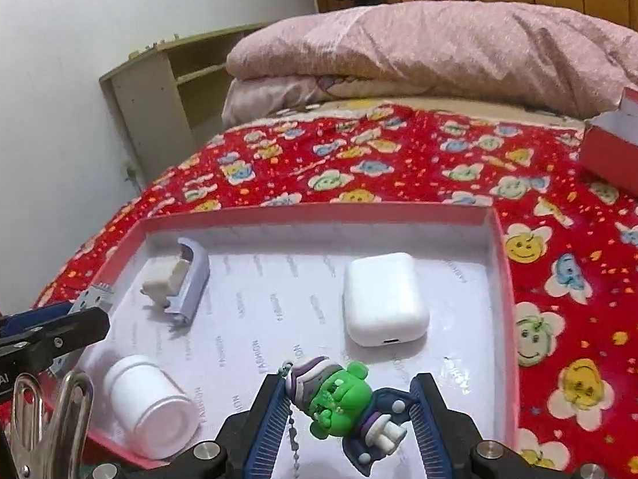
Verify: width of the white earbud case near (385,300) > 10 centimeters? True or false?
False.

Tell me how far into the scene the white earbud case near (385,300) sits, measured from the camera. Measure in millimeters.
Approximately 179 millimeters.

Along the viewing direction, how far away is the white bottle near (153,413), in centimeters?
Approximately 13.6 centimeters.

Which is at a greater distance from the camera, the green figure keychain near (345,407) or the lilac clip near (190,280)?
The lilac clip.

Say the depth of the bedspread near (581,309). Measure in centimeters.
Approximately 17.4 centimeters.

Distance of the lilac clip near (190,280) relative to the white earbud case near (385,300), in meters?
Approximately 0.133 meters.

